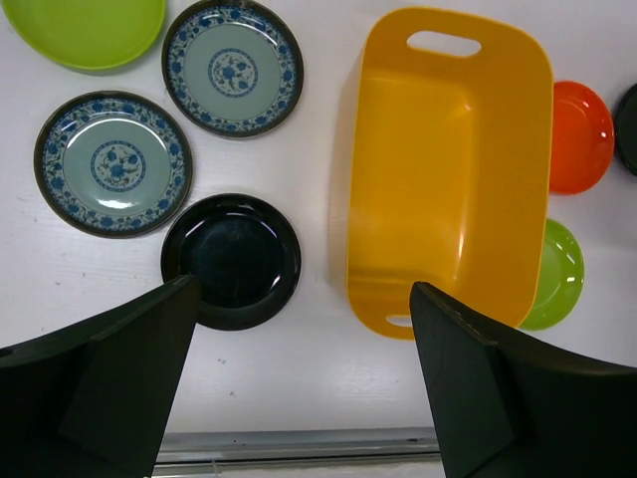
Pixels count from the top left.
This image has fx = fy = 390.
In this image, is the patterned plate at (113, 159) less than 200 millimeters from the tips of the fingers? Write 1 for yes and 0 for no.
Answer:
0
In this image, is the black plate at (233, 241) less than 100 millimeters from the tips of the fingers? Write 1 for yes and 0 for no.
Answer:
0
